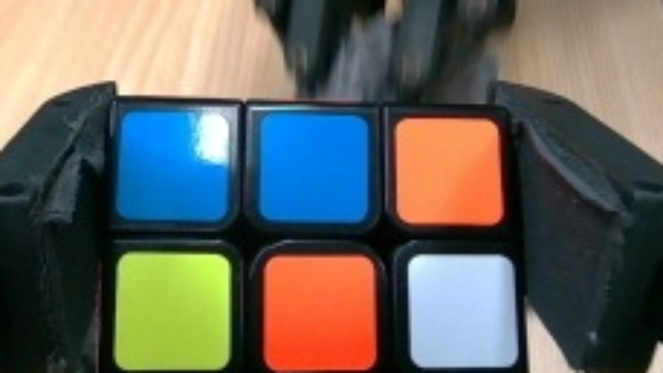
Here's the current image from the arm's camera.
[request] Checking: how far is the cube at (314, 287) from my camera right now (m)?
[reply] 0.085 metres
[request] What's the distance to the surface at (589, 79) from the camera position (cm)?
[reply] 26.7 centimetres
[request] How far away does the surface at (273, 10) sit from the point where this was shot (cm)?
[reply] 17.8 centimetres
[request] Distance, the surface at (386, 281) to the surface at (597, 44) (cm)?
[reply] 23.0 centimetres
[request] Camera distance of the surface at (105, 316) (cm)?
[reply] 8.2 centimetres
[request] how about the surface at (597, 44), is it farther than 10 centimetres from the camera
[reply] yes
